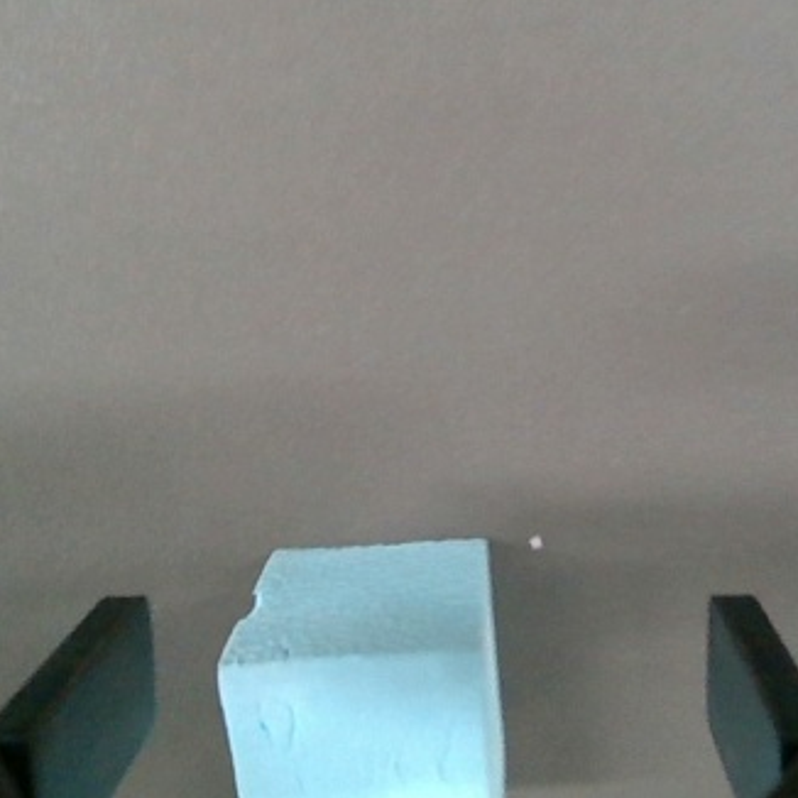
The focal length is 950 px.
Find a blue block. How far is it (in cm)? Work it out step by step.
Location: (356, 681)
Edges: (228, 724), (500, 708)
Size in the image = √((500 - 228)² + (724 - 708)²) = 272 px
True size ≈ 5.6 cm
Distance = focal length × true size / size in the image = 950 × 5.6 / 272 = 19.6 cm
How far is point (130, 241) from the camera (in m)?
0.24
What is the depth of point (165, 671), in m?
0.26
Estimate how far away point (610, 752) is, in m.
0.27
